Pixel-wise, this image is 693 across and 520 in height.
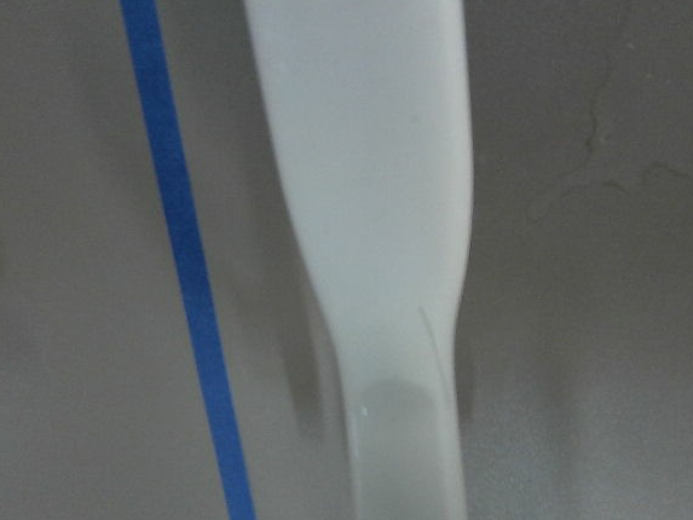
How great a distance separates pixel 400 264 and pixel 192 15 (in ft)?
0.294

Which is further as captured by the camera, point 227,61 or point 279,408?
point 279,408

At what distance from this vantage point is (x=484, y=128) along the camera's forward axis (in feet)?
0.495

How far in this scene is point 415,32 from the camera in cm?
12.5

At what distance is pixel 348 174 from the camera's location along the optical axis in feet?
0.434

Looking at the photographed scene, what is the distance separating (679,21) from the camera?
137 millimetres

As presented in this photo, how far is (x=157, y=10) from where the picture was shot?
0.507ft

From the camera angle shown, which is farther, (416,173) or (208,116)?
(208,116)

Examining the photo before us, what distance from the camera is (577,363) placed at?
0.167m

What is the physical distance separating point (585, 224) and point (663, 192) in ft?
0.070

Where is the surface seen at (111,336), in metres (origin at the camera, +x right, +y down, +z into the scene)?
(-0.078, 0.026, 0.188)

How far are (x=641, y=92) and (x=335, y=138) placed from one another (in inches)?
3.20

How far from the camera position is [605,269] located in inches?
6.20

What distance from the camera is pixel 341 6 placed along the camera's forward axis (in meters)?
0.122

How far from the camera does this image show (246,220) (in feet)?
0.555

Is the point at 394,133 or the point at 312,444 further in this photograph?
the point at 312,444

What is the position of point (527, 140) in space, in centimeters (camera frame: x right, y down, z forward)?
(4.9, -3.2, 15.0)

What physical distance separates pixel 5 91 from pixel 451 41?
0.432 feet

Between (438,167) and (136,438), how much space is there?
14.4 cm

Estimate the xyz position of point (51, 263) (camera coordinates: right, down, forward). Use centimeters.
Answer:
(-9.5, 0.1, 18.3)

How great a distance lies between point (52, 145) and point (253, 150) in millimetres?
63

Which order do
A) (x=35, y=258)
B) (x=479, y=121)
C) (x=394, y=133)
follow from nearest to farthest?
(x=394, y=133) → (x=479, y=121) → (x=35, y=258)

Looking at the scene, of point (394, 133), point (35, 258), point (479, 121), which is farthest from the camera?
point (35, 258)
